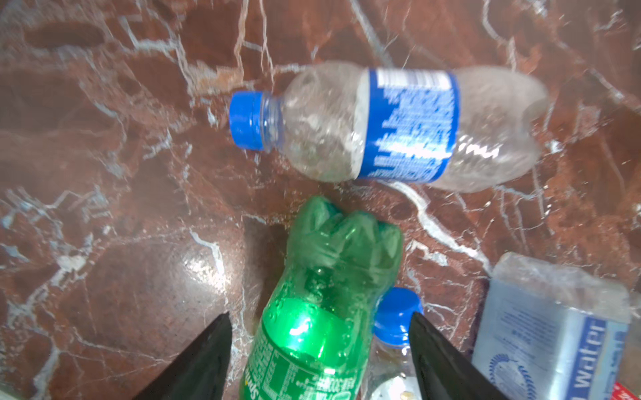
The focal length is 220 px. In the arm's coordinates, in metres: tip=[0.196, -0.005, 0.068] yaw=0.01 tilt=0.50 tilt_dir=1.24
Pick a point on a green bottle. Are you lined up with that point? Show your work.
Green bottle: pixel (333, 249)
Going straight down, the gripper lands at: (313, 317)
Offset right in the picture ≈ 0.010 m
Offset up in the picture ≈ 0.028 m
Picture right, in the arm's axes = (cos(yaw), sin(yaw)) = (cos(0.01), sin(0.01)) = (1.000, 0.010)
Picture up, in the arm's axes = (-sin(yaw), cos(yaw)) = (-0.010, 1.000)
Move = offset right × picture right + offset up × picture up = 0.010 × (1.000, 0.010) + 0.028 × (-0.010, 1.000) = (0.010, 0.028) m
New position = tip + move = (0.196, -0.005) + (0.010, 0.028) = (0.206, 0.023) m
Distance to move = √(0.010² + 0.028²) = 0.030 m
Lined up (within 0.02 m)? 0.030 ≥ 0.02, so no
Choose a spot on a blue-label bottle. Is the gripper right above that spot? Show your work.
Blue-label bottle: pixel (409, 124)
Going straight down, the gripper lands at: (313, 317)
Offset right in the picture ≈ 0.044 m
Offset up in the picture ≈ 0.083 m
Picture right, in the arm's axes = (cos(yaw), sin(yaw)) = (cos(0.01), sin(0.01)) = (1.000, 0.010)
Picture up, in the arm's axes = (-sin(yaw), cos(yaw)) = (-0.010, 1.000)
Move = offset right × picture right + offset up × picture up = 0.044 × (1.000, 0.010) + 0.083 × (-0.010, 1.000) = (0.043, 0.083) m
New position = tip + move = (0.196, -0.005) + (0.043, 0.083) = (0.239, 0.078) m
Distance to move = √(0.043² + 0.083²) = 0.093 m
Lined up (within 0.02 m)? 0.093 ≥ 0.02, so no
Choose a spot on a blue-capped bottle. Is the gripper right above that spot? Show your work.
Blue-capped bottle: pixel (397, 312)
Going straight down, the gripper lands at: (313, 317)
Offset right in the picture ≈ 0.049 m
Offset up in the picture ≈ -0.007 m, after correcting for the viewing angle (in raw pixels, the point is above the landing spot)
Picture right, in the arm's axes = (cos(yaw), sin(yaw)) = (cos(0.01), sin(0.01)) = (1.000, 0.010)
Picture up, in the arm's axes = (-sin(yaw), cos(yaw)) = (-0.010, 1.000)
Move = offset right × picture right + offset up × picture up = 0.049 × (1.000, 0.010) + (-0.007) × (-0.010, 1.000) = (0.049, -0.007) m
New position = tip + move = (0.196, -0.005) + (0.049, -0.007) = (0.245, -0.012) m
Distance to move = √(0.049² + (-0.007)²) = 0.049 m
Lined up (within 0.02 m)? 0.049 ≥ 0.02, so no
